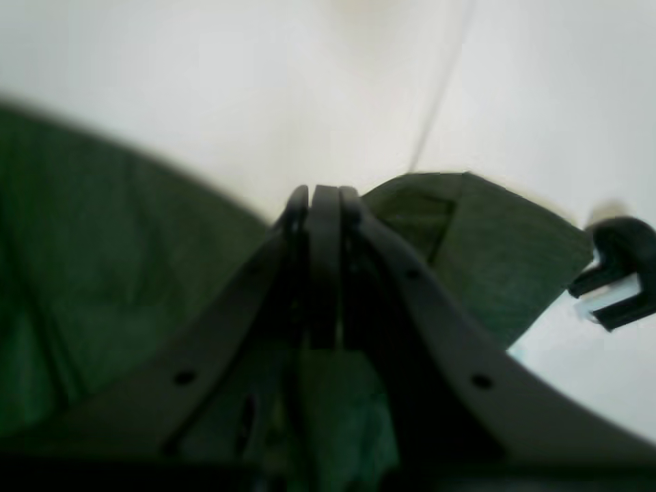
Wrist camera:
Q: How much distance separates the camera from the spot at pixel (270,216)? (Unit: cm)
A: approximately 19.1 cm
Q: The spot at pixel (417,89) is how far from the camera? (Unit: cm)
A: approximately 18.1 cm
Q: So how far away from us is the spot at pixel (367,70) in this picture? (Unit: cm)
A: approximately 18.2 cm
